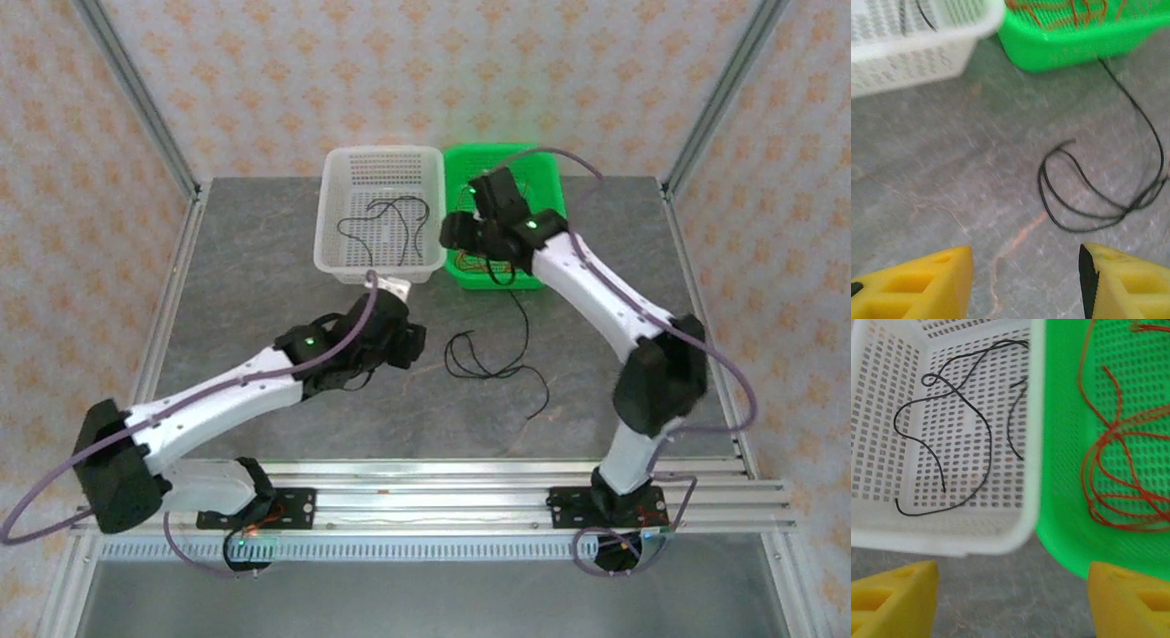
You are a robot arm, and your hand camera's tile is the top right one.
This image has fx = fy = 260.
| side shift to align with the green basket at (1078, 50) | 0.06 meters to the right |
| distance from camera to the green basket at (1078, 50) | 0.29 meters |
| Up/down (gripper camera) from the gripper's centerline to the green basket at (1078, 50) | Up |
